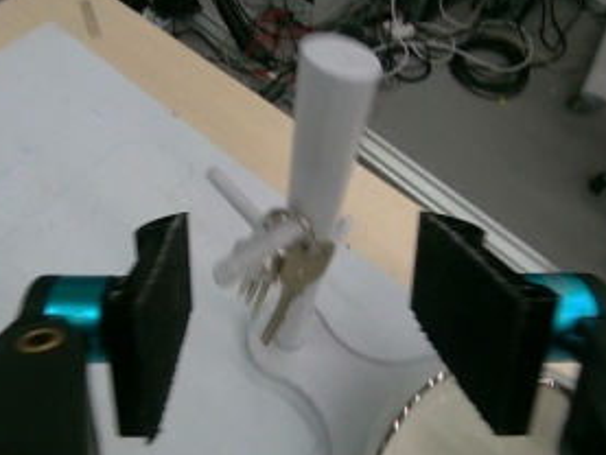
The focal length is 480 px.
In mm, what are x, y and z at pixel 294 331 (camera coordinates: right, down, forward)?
(-6, 64, 294)

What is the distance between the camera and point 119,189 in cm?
38.4

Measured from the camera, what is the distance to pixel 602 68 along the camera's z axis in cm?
140.6

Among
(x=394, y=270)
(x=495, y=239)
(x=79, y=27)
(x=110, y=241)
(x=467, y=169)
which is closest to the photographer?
(x=110, y=241)

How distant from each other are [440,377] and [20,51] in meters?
0.48

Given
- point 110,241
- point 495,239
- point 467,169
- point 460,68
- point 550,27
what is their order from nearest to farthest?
1. point 110,241
2. point 495,239
3. point 467,169
4. point 460,68
5. point 550,27

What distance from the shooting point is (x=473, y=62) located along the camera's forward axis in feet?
4.75

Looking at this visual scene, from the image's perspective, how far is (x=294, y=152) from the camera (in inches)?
5.53

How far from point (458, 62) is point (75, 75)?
1256 millimetres

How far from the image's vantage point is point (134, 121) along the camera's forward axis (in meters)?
0.42

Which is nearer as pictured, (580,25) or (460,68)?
(460,68)

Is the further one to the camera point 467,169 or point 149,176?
point 467,169

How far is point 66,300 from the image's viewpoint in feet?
0.25

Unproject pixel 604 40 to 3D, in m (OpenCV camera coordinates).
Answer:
(0.863, -0.539, 1.469)

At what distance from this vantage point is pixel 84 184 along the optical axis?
1.255ft

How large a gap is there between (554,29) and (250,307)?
1.61m

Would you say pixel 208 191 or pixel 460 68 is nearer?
pixel 208 191

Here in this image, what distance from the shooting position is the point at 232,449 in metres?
0.30

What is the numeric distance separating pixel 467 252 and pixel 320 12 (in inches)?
58.73

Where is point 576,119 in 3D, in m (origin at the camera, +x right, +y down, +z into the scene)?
(0.746, -0.298, 1.391)

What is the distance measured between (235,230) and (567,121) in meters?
1.31

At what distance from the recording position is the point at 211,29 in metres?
1.42

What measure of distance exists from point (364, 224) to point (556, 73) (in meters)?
1.34
